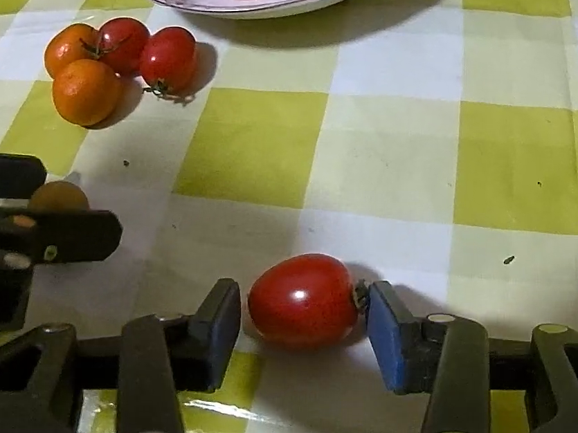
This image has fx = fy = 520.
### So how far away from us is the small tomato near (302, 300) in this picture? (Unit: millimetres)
approximately 130 mm

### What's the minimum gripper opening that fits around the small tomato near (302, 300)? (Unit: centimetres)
approximately 2.9 cm

